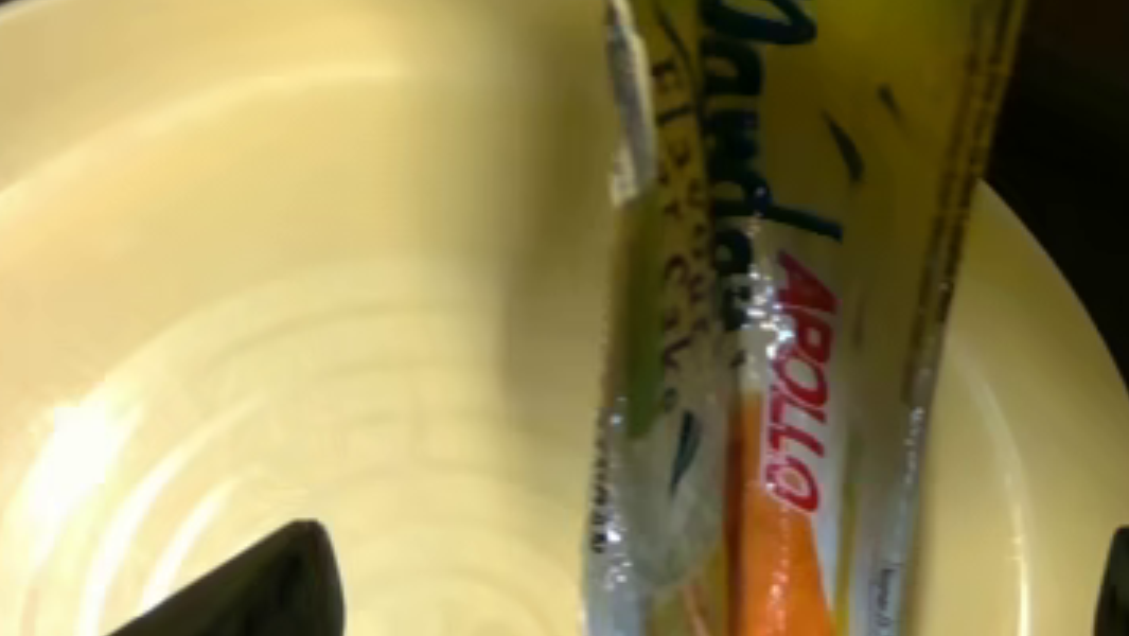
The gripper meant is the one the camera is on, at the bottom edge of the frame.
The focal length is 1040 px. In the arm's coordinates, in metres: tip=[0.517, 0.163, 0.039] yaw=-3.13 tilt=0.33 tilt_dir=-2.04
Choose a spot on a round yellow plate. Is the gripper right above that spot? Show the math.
Round yellow plate: pixel (154, 268)
Going straight down, the gripper lands at: (655, 453)
Offset right in the image ≈ -0.060 m
Offset up in the image ≈ 0.027 m
Image right, in the arm's axes = (cos(yaw), sin(yaw)) = (cos(-3.13), sin(-3.13)) = (-1.000, -0.012)
Image up, in the arm's axes = (-sin(yaw), cos(yaw)) = (0.012, -1.000)
Move = offset right · image right + offset up · image up = -0.060 · (-1.000, -0.012) + 0.027 · (0.012, -1.000) = (0.060, -0.026) m
Target = tip + move = (0.517, 0.163) + (0.060, -0.026) = (0.577, 0.137) m
Distance to move = √(0.060² + (-0.026)²) = 0.065 m
Lined up (within 0.02 m)? 0.065 ≥ 0.02, so no
